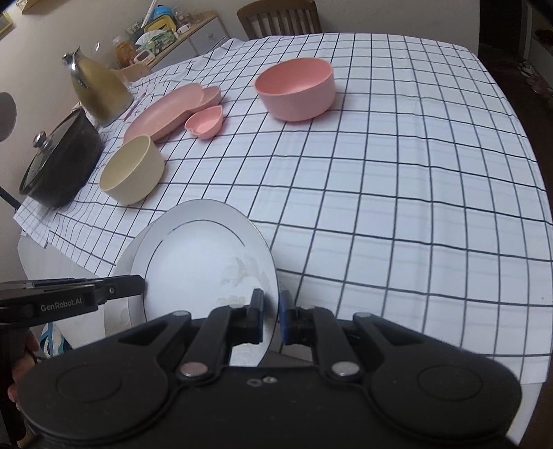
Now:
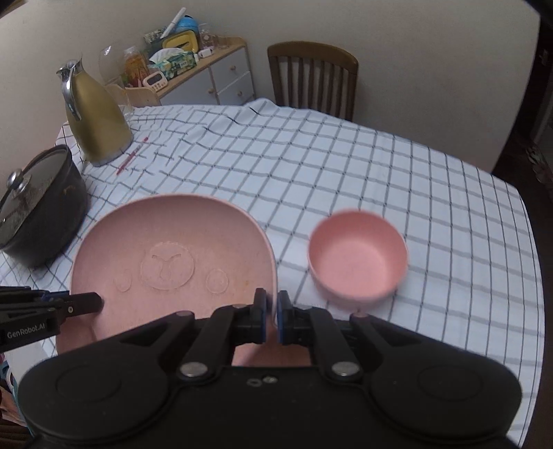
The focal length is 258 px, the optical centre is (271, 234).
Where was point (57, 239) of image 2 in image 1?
[78, 171]
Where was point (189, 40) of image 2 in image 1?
[167, 22]
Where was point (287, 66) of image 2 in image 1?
[258, 23]
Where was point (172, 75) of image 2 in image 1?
[157, 51]
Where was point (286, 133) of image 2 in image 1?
[251, 53]
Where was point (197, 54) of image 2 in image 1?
[176, 32]
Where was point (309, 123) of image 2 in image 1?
[269, 43]
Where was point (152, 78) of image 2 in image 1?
[141, 55]
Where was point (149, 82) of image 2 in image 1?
[139, 58]
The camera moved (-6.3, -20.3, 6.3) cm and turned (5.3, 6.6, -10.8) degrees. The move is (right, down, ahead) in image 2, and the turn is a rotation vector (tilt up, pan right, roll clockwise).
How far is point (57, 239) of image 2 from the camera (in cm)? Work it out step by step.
Same point in image 1: (78, 171)
Lens distortion: too large to triangulate
Depth: about 36.3 cm
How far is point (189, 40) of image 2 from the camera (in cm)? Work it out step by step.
Same point in image 1: (167, 22)
Lens distortion: too large to triangulate
Depth: about 84.3 cm
